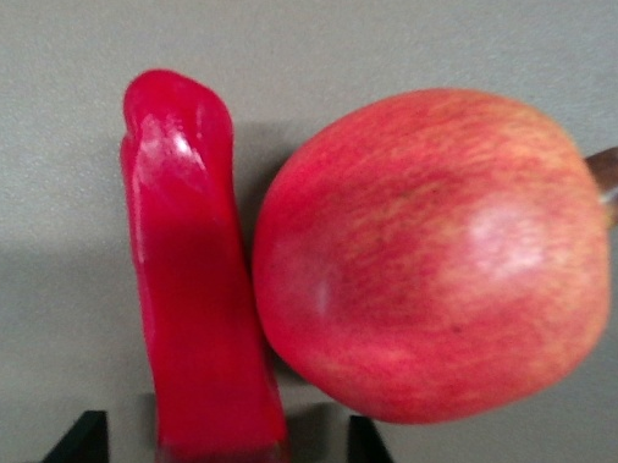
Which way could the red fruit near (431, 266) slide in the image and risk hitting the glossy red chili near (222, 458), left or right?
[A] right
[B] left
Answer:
[B]
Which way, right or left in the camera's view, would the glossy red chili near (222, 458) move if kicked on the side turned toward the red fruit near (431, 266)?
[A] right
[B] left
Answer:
[B]
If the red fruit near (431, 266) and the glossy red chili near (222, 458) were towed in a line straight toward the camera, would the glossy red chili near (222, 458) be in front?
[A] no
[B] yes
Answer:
[A]
